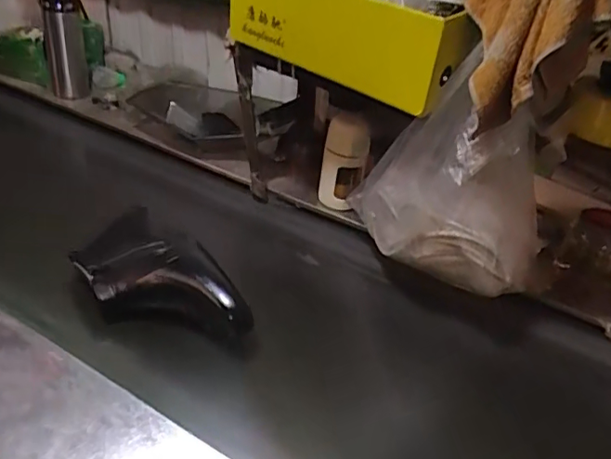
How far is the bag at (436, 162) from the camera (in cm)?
73.7
